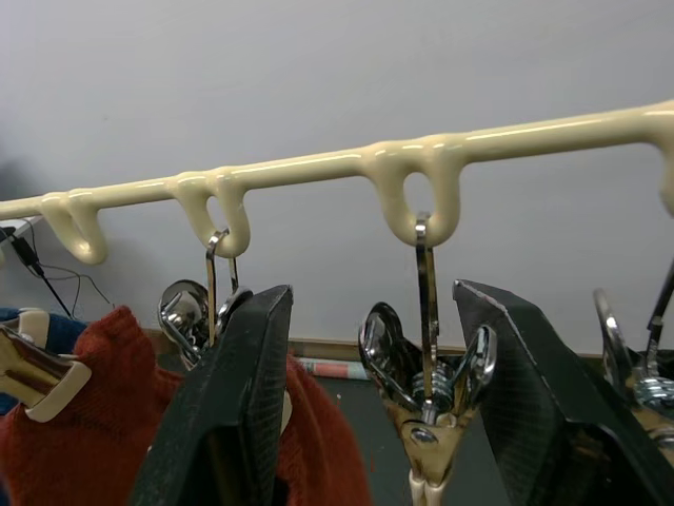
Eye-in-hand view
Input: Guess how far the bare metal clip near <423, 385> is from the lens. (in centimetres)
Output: 9.3 cm
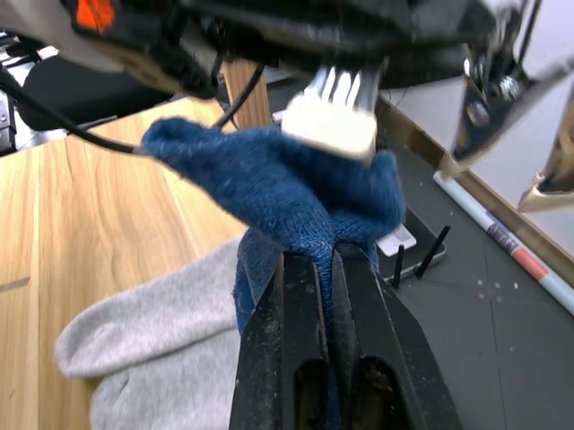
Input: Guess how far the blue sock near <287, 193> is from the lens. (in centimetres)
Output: 9.0 cm
